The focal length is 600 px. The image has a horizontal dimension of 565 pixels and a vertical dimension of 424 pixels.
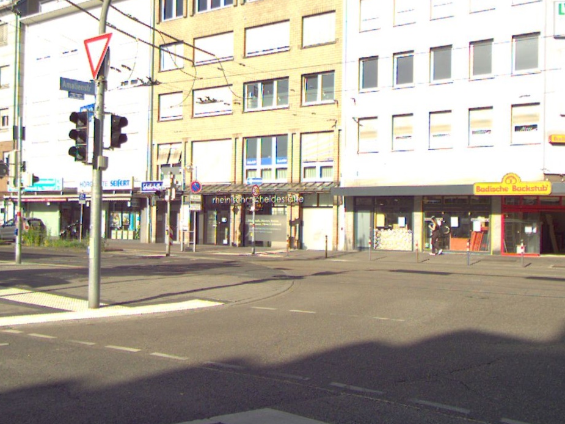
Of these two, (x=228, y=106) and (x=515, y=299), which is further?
(x=228, y=106)

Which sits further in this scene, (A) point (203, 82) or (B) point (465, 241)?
(A) point (203, 82)

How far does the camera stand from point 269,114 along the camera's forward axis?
34618 millimetres

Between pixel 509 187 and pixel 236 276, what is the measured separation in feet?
57.3

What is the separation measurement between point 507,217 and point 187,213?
1796cm

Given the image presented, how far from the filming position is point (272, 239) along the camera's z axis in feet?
119

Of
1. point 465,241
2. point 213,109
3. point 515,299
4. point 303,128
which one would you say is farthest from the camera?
point 213,109

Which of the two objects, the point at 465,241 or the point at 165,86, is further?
the point at 165,86

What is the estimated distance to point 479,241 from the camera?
29606 millimetres

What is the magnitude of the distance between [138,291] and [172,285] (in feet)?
3.28

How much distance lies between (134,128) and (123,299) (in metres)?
31.1

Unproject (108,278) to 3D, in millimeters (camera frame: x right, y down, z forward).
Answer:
(-3641, 1347, 12213)

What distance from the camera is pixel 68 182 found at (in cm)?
4235

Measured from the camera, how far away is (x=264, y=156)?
3507 centimetres

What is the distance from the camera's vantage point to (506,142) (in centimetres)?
2898

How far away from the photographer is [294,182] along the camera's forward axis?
32.3 meters

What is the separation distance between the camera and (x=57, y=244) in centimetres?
2566

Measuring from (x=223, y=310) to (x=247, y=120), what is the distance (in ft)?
88.6

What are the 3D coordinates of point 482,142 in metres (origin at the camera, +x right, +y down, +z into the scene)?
(9.14, -3.10, 29.42)

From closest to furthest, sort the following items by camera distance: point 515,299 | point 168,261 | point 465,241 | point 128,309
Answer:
point 128,309
point 515,299
point 168,261
point 465,241

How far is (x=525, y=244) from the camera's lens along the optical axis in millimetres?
29755

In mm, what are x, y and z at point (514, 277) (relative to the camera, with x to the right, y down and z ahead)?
(5625, 1537, 15763)

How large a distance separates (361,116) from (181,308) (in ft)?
80.3
